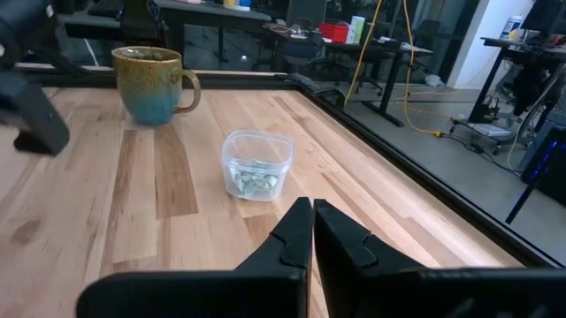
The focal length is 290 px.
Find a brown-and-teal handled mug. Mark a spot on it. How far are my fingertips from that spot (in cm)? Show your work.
Where the fingertips would meet: pixel (315, 209), depth ~ 10.9 cm
Brown-and-teal handled mug: pixel (148, 66), depth ~ 41.5 cm
Forward = object depth - fingertip depth = 41.5 - 10.9 = 30.6 cm
Right of the fingertips ~ -21.5 cm
Down from the fingertips ~ -15.6 cm
Distance = sqrt(forward**2 + right**2 + down**2) = sqrt(30.6**2 + (-21.5)**2 + (-15.6)**2) = 40.5 cm
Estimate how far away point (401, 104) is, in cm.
379.7
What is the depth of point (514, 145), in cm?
296.4
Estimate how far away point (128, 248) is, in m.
0.26
